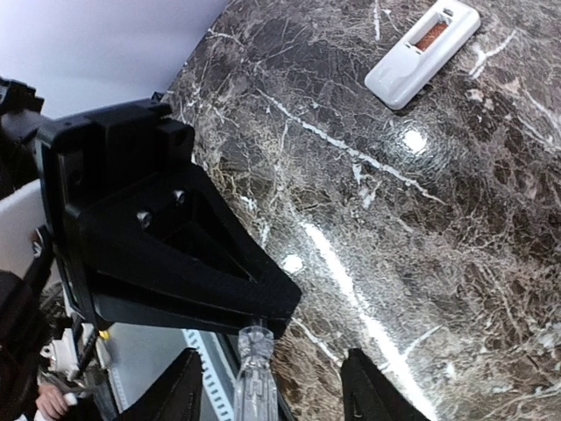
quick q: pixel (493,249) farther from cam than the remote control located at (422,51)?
No
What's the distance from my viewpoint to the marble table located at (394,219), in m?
0.240 meters
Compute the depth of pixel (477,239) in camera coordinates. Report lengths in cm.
19.1 centimeters
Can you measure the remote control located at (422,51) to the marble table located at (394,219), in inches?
6.0 inches
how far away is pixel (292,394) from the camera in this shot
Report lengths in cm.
27.5 centimeters
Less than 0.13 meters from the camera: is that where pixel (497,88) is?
No
